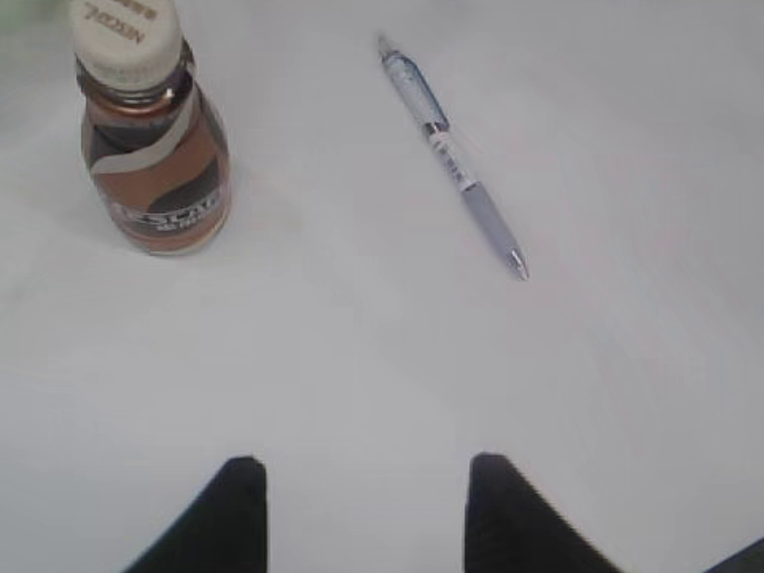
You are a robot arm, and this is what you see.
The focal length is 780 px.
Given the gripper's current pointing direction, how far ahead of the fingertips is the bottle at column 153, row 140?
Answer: 18.1 centimeters.
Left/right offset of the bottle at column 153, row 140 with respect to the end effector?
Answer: Left by 7.5 centimeters.
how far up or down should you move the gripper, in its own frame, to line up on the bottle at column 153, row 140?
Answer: Up by 2.7 centimeters.
